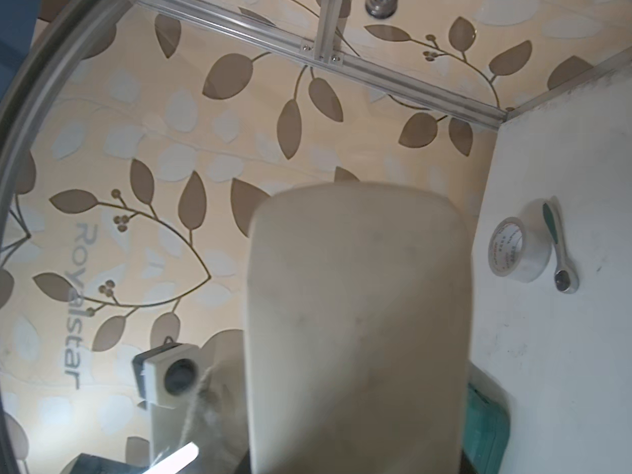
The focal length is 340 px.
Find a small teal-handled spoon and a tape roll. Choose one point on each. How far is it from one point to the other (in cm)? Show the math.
Small teal-handled spoon: at (565, 276), depth ≈ 47.5 cm
Tape roll: at (518, 249), depth ≈ 56.1 cm
Difference across the image ≈ 4.2 cm
Depth difference = 56.1 - 47.5 = 8.6 cm
Straight-line distance = √(difference across the image² + depth difference²) = √(4.2² + 8.6²) = 9.6 cm
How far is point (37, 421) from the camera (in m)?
0.67
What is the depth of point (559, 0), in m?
0.44
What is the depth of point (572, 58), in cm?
51.8
